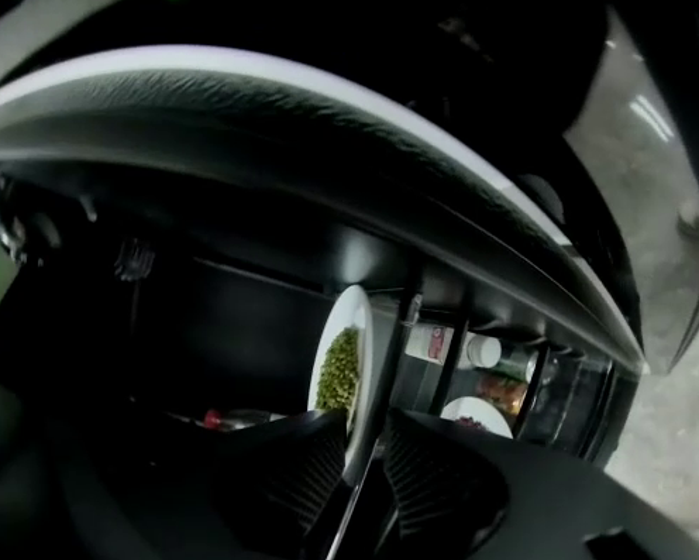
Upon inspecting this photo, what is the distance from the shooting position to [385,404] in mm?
104

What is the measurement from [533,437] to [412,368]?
1.147 ft

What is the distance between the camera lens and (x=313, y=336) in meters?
0.34

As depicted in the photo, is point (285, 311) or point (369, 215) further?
point (285, 311)

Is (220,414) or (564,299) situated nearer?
(564,299)

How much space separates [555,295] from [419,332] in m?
0.28

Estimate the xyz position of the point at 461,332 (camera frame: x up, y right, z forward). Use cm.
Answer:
(-3.8, 8.3, 14.2)

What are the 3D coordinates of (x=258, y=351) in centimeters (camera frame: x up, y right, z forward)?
(-11.2, -14.7, 31.7)

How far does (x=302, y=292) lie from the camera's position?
33.5cm

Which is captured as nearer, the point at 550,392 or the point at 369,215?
the point at 369,215

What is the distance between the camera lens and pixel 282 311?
0.33 metres

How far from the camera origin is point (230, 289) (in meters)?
0.31

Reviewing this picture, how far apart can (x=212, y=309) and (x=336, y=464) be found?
1.006 feet

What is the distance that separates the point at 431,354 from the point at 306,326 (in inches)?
7.83

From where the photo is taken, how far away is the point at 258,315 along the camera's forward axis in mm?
320

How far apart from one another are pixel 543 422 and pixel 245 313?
2.124ft

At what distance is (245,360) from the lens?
31.2 centimetres

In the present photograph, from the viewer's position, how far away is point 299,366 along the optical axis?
0.33m

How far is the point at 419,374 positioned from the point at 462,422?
0.457ft

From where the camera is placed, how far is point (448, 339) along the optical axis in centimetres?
25.9

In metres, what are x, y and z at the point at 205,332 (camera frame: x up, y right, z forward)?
(-0.077, -0.231, 0.300)
